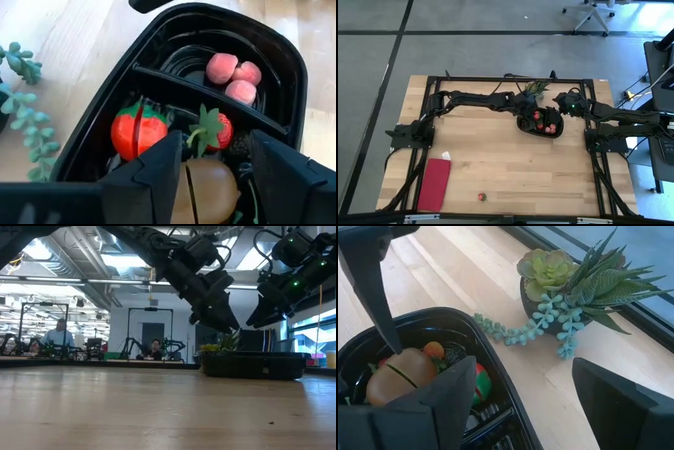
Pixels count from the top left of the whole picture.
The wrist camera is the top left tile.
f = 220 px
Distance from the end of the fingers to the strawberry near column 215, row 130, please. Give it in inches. Roughly 2.9 in.
